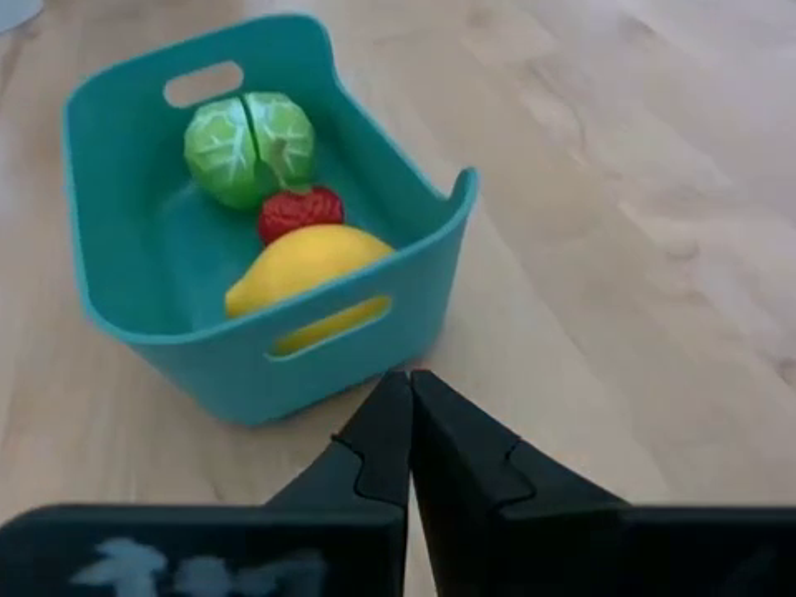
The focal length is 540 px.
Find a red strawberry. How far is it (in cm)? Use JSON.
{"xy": [294, 209], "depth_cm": 19.5}
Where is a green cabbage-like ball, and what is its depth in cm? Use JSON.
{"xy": [249, 133], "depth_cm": 20.8}
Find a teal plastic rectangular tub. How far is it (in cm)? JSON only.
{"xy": [169, 247], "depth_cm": 22.4}
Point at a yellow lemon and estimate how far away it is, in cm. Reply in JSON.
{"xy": [315, 254], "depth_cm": 15.8}
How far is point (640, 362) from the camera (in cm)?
16.4
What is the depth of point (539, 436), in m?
0.154
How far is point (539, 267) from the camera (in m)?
0.194
